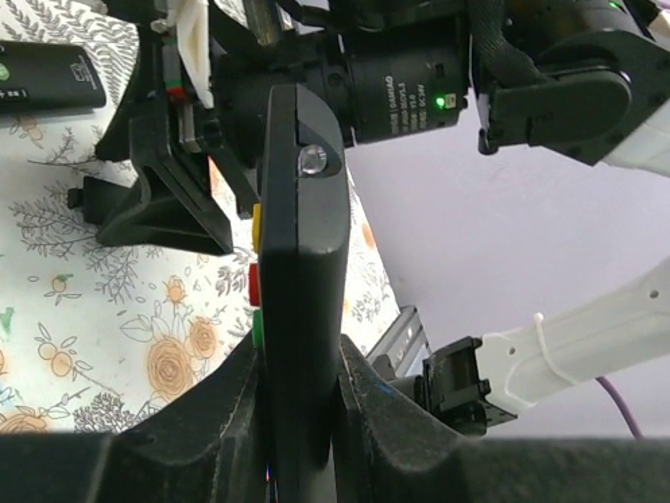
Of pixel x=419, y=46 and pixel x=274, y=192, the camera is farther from pixel x=419, y=46.
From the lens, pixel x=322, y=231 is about 7 centimetres away.
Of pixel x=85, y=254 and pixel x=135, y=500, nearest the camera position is pixel x=135, y=500.
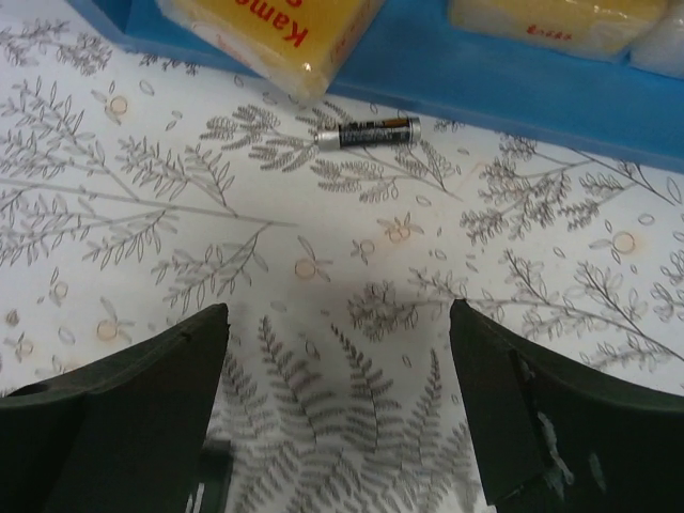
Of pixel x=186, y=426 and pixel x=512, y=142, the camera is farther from pixel x=512, y=142.
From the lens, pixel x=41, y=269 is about 18 centimetres away.
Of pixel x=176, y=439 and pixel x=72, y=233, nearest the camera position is pixel x=176, y=439.
